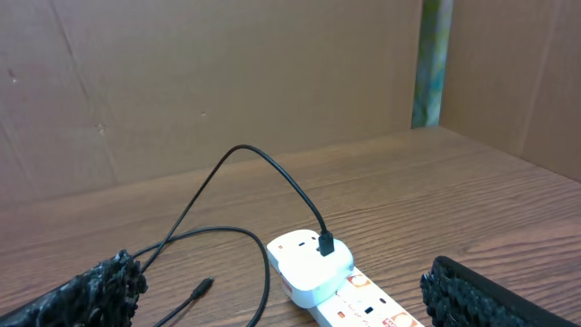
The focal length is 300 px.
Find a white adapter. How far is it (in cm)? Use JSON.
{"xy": [313, 273], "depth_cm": 26.3}
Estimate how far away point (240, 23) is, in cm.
54.0
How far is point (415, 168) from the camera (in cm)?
53.1
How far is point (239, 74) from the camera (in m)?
0.572
